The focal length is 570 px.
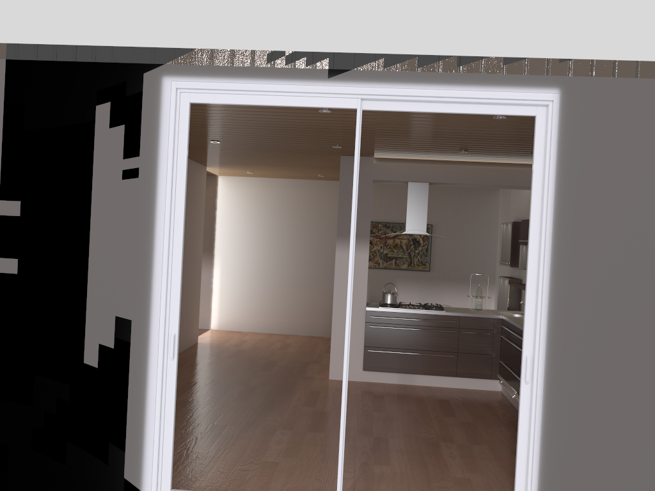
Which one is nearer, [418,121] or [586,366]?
[586,366]

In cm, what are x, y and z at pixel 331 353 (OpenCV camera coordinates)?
(5, 130, 685)

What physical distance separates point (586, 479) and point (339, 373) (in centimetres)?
382

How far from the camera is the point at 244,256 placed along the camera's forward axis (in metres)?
9.90

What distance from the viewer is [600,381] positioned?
3.27m

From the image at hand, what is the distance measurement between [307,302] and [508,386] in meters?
5.79

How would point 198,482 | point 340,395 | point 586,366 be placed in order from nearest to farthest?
point 586,366 < point 198,482 < point 340,395

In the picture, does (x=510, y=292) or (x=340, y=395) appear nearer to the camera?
(x=340, y=395)

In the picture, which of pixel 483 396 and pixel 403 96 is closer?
pixel 403 96

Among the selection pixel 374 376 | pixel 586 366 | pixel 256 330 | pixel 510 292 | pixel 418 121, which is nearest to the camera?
pixel 586 366

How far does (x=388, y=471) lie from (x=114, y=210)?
267 centimetres

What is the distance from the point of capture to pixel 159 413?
3468 mm

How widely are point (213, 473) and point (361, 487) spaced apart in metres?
1.04

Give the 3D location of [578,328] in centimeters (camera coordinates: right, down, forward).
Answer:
(145, 48, 328)

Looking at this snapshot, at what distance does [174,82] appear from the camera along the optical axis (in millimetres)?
3447

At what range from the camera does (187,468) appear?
405 cm

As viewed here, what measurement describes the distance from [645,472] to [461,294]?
252 inches

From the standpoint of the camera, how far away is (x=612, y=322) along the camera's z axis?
3263 mm

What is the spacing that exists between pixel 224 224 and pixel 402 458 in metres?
6.32

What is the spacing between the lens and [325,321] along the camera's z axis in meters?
9.80

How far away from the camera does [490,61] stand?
3304 mm

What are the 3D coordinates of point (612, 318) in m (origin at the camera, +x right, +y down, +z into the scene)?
(1.64, 0.42, 3.26)

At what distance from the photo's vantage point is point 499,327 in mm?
6620
